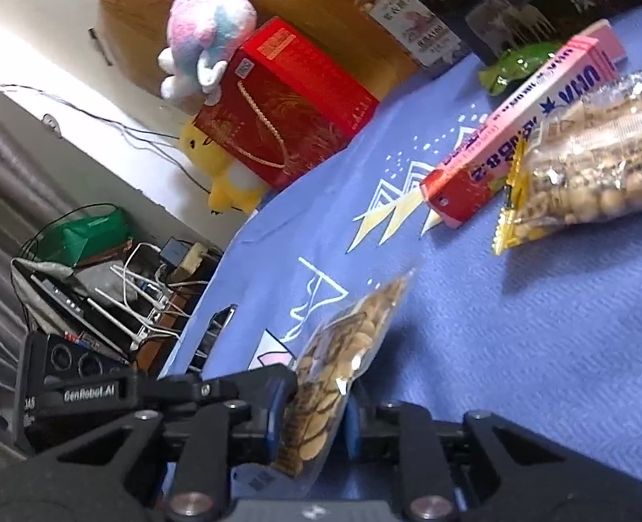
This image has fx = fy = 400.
> the depth at pixel (604, 310)? Tell me briefly.
Pixel (604, 310) is at a depth of 93 mm.
> the depth at pixel (211, 365)? Tell me briefly.
Pixel (211, 365) is at a depth of 358 mm.
> the depth at pixel (24, 407)? Tell me briefly.
Pixel (24, 407) is at a depth of 192 mm.
> the depth at pixel (19, 109)? Tell me briefly.
Pixel (19, 109) is at a depth of 735 mm.
> the depth at pixel (1, 67)? Tell me briefly.
Pixel (1, 67) is at a depth of 683 mm.
